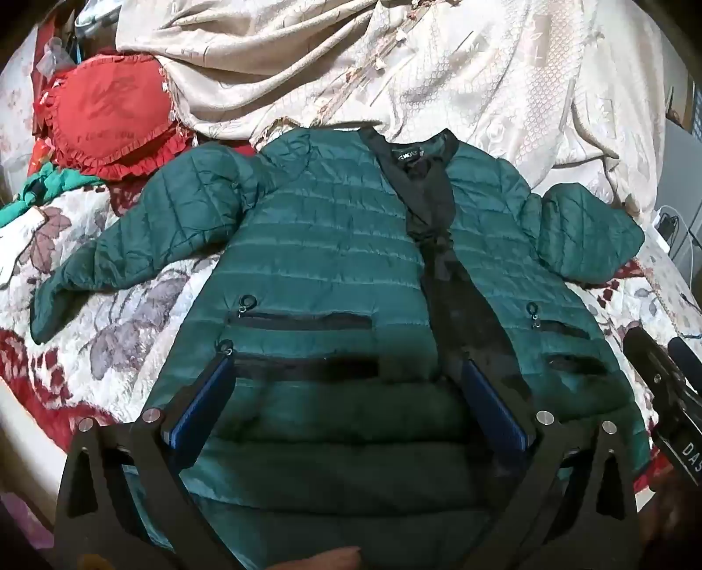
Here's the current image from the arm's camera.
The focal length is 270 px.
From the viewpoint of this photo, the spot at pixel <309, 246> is 26.6 centimeters away.
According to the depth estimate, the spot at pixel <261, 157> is 36.0 centimeters from the camera.
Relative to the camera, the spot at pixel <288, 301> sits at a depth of 20.8 centimeters.
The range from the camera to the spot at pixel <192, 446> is 6.7 centimeters.
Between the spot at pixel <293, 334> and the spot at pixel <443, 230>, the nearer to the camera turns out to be the spot at pixel <293, 334>.
